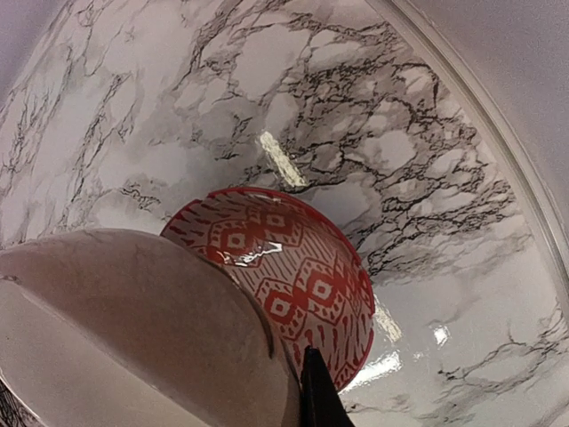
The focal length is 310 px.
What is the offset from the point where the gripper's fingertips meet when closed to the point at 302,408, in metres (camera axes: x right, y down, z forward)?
(0.005, -0.004, -0.030)

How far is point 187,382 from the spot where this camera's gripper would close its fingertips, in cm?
5.6

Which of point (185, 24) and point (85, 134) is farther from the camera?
point (85, 134)

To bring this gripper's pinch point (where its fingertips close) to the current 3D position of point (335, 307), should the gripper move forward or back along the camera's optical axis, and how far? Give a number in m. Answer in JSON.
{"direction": "forward", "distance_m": 0.026}

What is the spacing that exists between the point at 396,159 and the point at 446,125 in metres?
0.037

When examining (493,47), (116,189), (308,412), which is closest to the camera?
(308,412)

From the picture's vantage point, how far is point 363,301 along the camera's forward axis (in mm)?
121

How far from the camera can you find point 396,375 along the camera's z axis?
0.565ft

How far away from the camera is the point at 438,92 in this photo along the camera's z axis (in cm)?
15.2

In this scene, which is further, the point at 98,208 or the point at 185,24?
the point at 98,208

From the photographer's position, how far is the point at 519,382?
0.145m

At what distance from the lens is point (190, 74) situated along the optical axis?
0.197m

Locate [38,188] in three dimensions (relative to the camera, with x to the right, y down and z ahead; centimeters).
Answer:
(-26.1, -2.5, 26.5)

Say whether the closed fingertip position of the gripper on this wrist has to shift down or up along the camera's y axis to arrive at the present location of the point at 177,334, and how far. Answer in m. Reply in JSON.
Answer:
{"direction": "up", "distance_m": 0.029}

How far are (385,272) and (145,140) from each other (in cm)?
19.0

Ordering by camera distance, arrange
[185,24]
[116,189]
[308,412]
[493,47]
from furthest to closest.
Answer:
[116,189] → [185,24] → [493,47] → [308,412]

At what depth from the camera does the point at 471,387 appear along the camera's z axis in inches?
6.16

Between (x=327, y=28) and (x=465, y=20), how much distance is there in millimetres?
95

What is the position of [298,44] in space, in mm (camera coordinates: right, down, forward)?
(13, -104, 173)

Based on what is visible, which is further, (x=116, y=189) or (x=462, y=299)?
(x=116, y=189)

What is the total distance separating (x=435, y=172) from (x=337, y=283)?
92 millimetres

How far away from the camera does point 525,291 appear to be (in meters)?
0.143

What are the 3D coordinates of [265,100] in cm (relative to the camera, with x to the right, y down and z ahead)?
(-0.7, -6.9, 18.3)

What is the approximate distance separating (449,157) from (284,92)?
0.344 feet

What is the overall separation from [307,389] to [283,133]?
0.146m

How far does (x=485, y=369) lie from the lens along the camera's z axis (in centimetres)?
15.3

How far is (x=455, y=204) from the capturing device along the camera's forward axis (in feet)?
0.509
